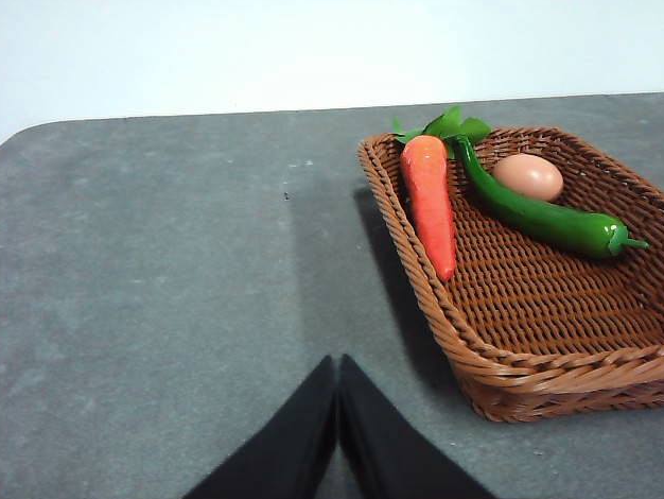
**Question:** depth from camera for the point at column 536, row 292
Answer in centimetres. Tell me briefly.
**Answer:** Somewhere near 32.5 cm.

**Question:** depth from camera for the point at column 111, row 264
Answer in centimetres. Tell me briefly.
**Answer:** Somewhere near 38.4 cm.

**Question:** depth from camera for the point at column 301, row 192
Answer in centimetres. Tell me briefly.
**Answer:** Somewhere near 48.8 cm.

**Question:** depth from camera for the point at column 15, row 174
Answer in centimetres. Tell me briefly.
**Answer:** Somewhere near 53.8 cm.

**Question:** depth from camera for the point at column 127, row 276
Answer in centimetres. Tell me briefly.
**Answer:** Somewhere near 37.1 cm.

